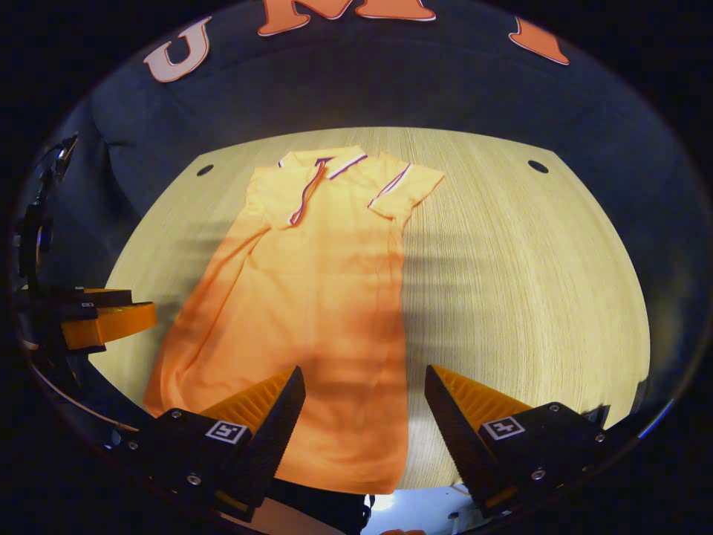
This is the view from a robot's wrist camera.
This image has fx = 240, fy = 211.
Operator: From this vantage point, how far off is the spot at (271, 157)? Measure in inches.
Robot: Depth: 18.6 inches.
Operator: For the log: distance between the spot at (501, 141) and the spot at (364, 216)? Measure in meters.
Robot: roughly 0.491 meters
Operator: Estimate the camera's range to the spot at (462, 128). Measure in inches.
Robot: Close to 18.8 inches.
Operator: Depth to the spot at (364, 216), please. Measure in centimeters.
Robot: It's about 32.5 centimeters away.
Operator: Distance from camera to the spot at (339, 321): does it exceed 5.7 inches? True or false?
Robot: True.
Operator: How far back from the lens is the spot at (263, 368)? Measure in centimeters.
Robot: Around 21.5 centimeters.
